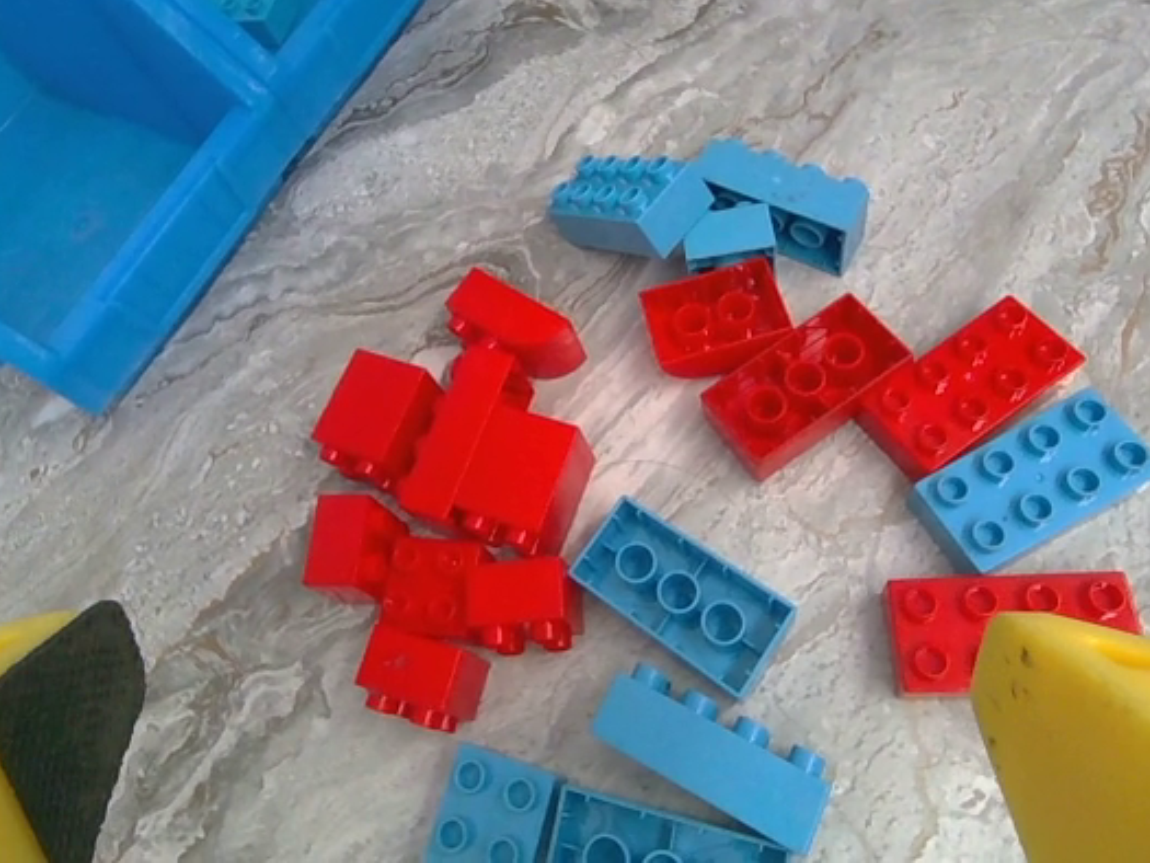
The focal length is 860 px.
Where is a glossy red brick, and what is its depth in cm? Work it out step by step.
Location: (794, 393)
Edge pixels: (726, 440), (886, 329)
Apparent span = √((886 − 726)² + (440 − 329)²) = 195 px
Actual span ≈ 6.6 cm
Depth = focal length × actual span ÷ apparent span = 860 × 6.6 ÷ 195 = 29.1 cm
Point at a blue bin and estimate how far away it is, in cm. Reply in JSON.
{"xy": [64, 130], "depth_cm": 47.9}
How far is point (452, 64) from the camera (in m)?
0.432
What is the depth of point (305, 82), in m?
0.385
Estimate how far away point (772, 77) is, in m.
0.378
